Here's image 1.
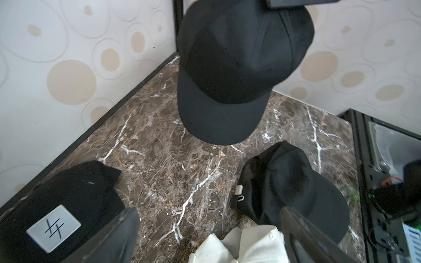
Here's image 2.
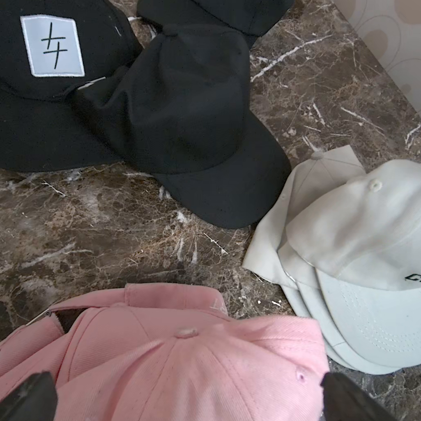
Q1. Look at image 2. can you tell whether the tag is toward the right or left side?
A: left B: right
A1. A: left

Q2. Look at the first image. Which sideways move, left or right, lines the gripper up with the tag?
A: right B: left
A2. B: left

